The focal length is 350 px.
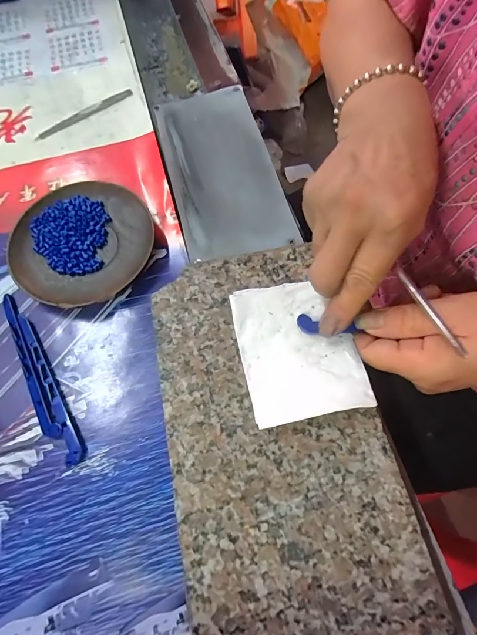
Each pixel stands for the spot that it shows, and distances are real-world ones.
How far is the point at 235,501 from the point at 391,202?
190 millimetres

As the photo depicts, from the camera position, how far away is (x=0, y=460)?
0.237 m

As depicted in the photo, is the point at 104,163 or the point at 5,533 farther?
the point at 104,163

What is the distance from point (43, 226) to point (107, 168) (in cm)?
8.7

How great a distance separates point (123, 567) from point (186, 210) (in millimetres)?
261

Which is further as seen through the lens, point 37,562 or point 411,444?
point 411,444

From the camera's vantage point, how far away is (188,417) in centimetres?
22.2

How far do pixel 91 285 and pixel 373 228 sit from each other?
0.207 metres

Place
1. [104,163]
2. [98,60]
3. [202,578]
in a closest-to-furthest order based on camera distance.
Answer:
1. [202,578]
2. [104,163]
3. [98,60]

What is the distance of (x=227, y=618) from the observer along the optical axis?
18.3 centimetres

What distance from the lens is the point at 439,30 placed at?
22.9 centimetres

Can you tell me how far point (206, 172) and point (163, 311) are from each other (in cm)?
14.7

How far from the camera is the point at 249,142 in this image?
12.91 inches

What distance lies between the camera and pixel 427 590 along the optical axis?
0.186 meters

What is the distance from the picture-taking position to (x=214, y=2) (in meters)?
1.555

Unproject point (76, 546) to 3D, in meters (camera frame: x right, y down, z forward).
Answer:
(-0.100, 0.141, 0.218)

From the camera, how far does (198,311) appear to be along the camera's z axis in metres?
0.250

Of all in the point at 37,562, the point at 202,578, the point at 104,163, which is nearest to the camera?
the point at 202,578

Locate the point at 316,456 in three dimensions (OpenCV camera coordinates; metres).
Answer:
(0.047, 0.084, 0.213)

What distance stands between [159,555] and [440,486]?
294 mm

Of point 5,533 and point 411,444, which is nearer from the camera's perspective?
point 5,533

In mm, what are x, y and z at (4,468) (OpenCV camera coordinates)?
(-157, 101, 236)

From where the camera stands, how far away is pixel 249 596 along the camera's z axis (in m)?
0.187
